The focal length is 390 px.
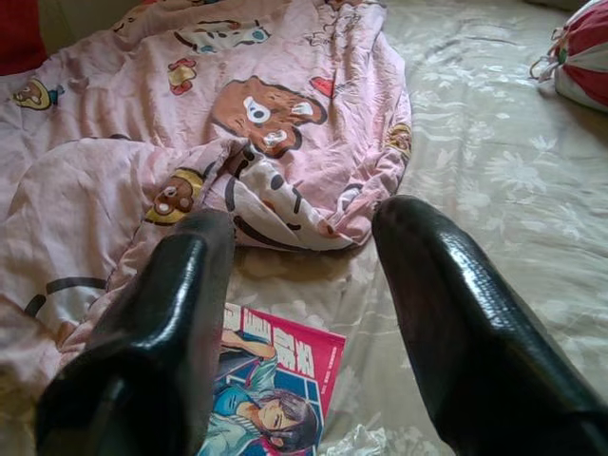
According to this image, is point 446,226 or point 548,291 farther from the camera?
point 548,291

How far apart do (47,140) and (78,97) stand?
0.110 metres

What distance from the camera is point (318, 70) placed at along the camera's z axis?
73.2cm

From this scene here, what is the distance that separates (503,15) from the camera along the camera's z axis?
3.243ft

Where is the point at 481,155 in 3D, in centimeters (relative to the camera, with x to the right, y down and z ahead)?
(28.0, -11.2, 60.0)

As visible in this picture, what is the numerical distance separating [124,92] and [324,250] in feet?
1.525

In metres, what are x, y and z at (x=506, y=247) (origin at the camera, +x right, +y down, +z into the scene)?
(0.254, 0.026, 0.475)

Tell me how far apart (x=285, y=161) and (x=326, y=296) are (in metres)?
0.219

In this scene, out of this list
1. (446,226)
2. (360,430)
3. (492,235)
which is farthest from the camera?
(492,235)

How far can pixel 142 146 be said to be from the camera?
1.504 ft

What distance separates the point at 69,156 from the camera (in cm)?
43.2

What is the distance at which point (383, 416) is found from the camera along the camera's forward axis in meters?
0.341

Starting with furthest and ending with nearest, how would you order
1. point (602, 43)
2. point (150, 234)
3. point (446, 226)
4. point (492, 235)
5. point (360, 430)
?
1. point (602, 43)
2. point (492, 235)
3. point (150, 234)
4. point (360, 430)
5. point (446, 226)

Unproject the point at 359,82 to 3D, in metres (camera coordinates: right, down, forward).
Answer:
(0.101, -0.258, 0.683)

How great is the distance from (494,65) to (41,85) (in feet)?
2.875

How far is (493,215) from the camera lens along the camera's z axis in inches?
20.16

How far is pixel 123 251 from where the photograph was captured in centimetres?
39.7

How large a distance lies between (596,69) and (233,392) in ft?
2.450

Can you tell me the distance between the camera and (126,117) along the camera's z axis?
60.4cm

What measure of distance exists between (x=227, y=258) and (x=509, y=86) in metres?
0.829

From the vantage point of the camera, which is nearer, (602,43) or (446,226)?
(446,226)

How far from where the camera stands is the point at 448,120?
0.663 meters

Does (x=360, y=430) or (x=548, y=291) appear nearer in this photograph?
(x=360, y=430)
